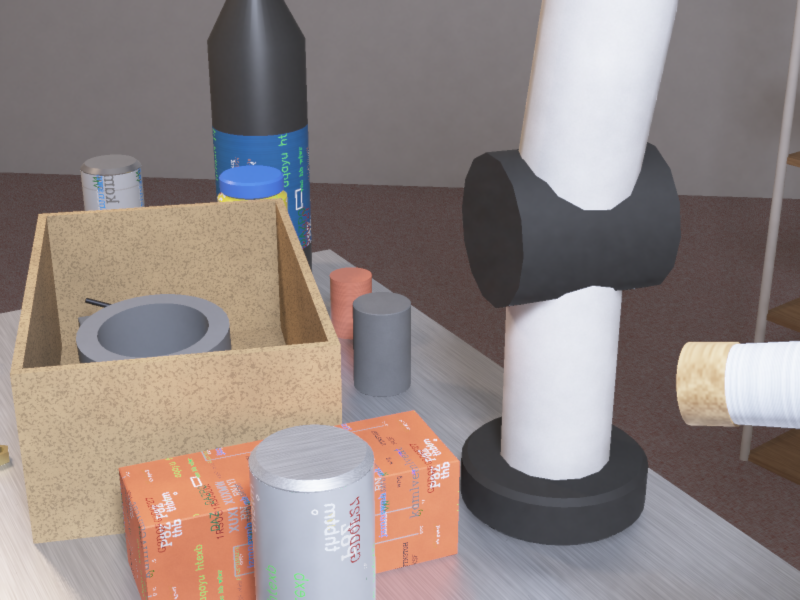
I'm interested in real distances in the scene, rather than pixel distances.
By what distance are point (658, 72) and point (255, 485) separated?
0.311 meters

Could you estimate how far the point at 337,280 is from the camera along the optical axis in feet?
3.419

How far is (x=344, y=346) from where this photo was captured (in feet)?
3.426

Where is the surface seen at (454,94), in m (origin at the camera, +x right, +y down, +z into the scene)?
(0.170, -0.641, 3.795)

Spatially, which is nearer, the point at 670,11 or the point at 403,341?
the point at 670,11

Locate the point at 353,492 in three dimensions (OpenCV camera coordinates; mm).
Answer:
(-24, 98, 622)

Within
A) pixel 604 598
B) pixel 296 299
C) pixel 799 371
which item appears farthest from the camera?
pixel 296 299

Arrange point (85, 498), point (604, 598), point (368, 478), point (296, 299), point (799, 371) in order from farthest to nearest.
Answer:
1. point (296, 299)
2. point (85, 498)
3. point (604, 598)
4. point (368, 478)
5. point (799, 371)

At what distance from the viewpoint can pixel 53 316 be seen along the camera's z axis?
3.208ft

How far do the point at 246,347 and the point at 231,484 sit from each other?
0.333 m

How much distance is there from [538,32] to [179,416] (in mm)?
320

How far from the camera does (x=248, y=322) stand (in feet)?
3.496

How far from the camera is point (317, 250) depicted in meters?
3.387

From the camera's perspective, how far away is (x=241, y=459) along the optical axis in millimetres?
737

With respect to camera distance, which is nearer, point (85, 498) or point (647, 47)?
point (647, 47)

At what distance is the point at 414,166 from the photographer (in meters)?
3.901

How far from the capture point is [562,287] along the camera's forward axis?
2.358 ft

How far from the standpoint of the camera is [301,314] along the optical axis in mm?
905

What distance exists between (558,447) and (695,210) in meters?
3.064

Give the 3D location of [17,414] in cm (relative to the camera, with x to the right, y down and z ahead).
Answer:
(-23.2, 6.9, 73.8)

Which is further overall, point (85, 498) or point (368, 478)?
point (85, 498)

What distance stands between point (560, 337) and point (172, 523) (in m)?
0.254

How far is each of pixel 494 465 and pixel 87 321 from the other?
0.300 m
